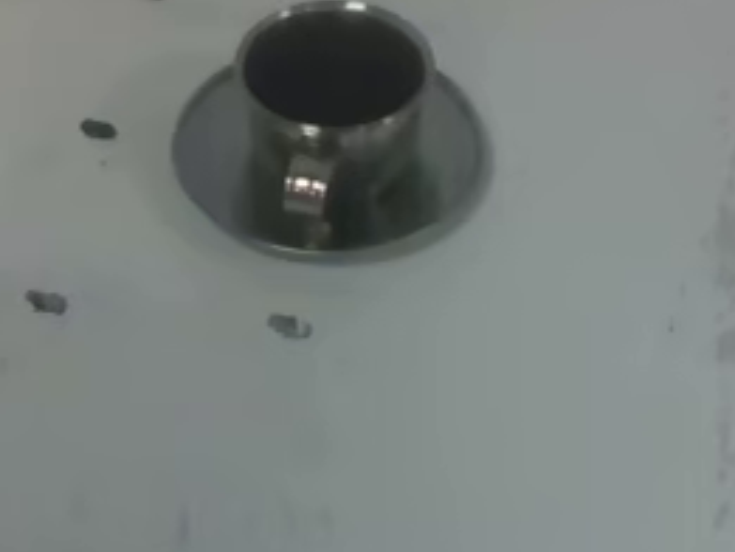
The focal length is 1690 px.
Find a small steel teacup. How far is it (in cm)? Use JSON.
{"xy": [333, 74], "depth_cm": 49.9}
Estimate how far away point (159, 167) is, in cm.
52.3
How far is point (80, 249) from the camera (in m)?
0.500
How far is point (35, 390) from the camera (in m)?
0.465
